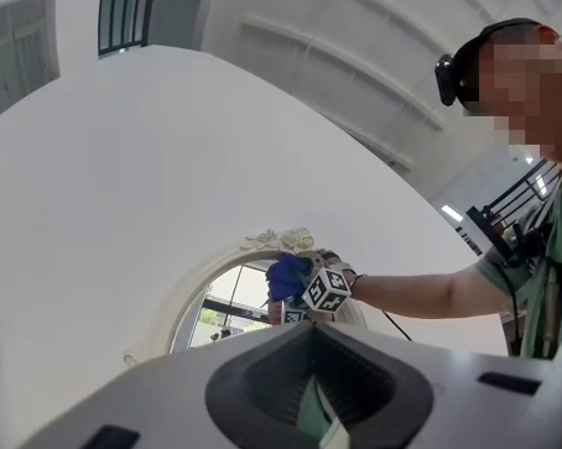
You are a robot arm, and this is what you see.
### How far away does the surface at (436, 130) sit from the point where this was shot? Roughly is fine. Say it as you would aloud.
three hundred eighty centimetres

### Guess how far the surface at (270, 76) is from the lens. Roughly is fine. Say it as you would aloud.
three hundred eighty-six centimetres

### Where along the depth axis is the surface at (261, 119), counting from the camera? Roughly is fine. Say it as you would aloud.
one hundred two centimetres

